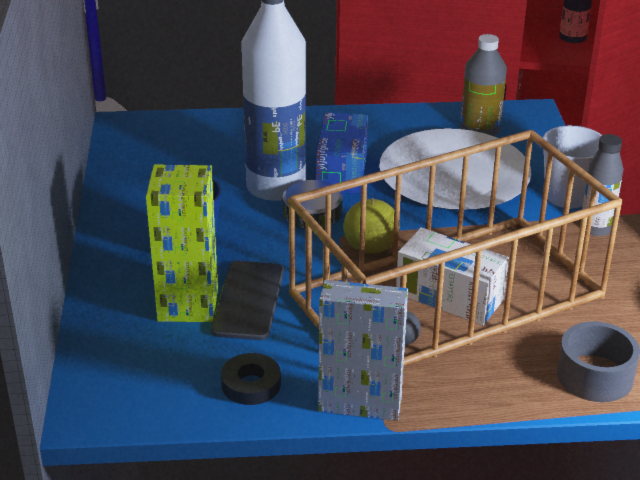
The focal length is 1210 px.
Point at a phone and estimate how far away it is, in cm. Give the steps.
Location: (248, 300)
Edge pixels: (221, 294), (275, 306)
Size in the image = √((275 − 221)² + (306 − 294)²) = 55 px
Actual size ≈ 7.4 cm
Depth = focal length × actual size ÷ size in the image = 1210 × 7.4 ÷ 55 = 162.8 cm
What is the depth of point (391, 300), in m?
1.314
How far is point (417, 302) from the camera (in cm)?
157.9
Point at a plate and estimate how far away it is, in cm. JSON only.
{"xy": [452, 169], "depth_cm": 183.6}
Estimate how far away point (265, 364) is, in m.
1.451
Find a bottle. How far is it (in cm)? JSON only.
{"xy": [608, 176], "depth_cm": 164.5}
